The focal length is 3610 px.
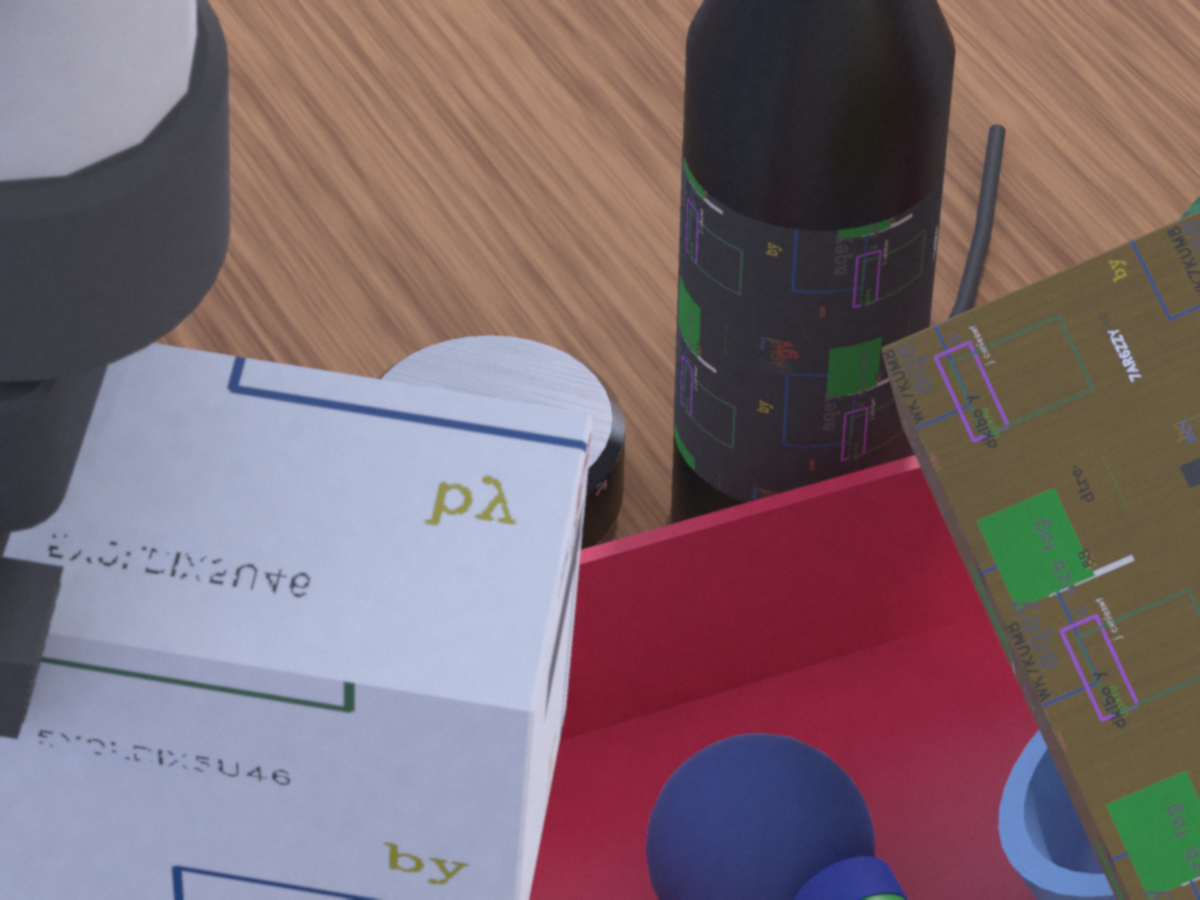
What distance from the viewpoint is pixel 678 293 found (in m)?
1.08

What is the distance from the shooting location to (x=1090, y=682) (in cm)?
89.2

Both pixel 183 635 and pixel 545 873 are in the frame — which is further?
pixel 545 873

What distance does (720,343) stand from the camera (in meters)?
1.06

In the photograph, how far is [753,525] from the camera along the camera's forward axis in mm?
1041

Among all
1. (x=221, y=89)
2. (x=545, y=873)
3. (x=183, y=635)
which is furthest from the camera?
(x=545, y=873)

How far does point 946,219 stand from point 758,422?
0.21 metres

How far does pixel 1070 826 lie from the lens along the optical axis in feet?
3.33

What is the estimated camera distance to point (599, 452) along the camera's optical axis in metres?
1.11

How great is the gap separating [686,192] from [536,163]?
239mm

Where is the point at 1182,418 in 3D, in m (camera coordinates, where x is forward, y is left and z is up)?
(0.909, -0.147, 0.008)

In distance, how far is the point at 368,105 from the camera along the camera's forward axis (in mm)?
1297

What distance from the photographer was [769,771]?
97.8 cm

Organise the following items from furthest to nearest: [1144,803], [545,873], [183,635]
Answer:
[545,873] > [1144,803] > [183,635]

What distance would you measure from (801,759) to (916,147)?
17.3 centimetres

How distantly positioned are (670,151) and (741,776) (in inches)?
14.13

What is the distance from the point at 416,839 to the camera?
0.61 m

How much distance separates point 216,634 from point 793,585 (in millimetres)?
499

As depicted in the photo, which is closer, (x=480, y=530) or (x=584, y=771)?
(x=480, y=530)

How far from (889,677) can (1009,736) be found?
0.137 feet

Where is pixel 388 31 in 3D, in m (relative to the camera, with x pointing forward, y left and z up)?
(1.329, 0.078, 0.154)

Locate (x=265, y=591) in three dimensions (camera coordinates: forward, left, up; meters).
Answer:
(0.586, 0.054, -0.023)
